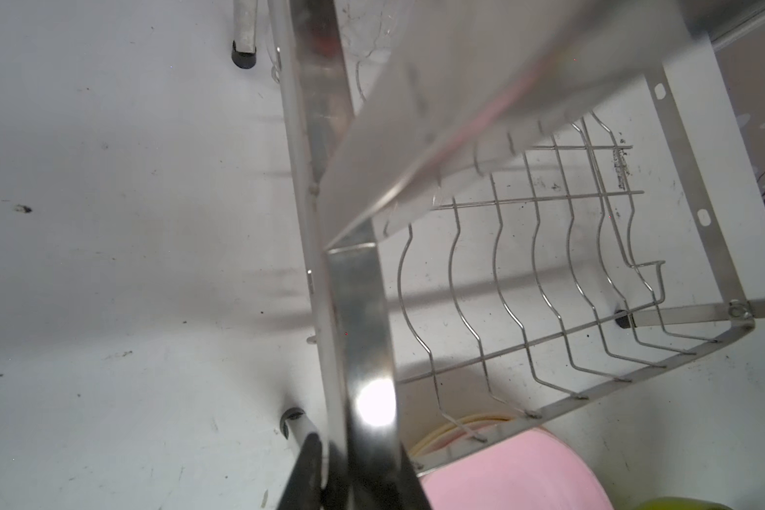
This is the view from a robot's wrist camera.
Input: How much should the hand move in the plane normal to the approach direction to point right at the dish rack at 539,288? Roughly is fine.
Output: Move 16 centimeters to the right and 5 centimeters down.
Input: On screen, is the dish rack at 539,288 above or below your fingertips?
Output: The dish rack at 539,288 appears above the fingertips in the photo.
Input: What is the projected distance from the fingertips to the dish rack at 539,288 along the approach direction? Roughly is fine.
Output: 16 centimeters more.
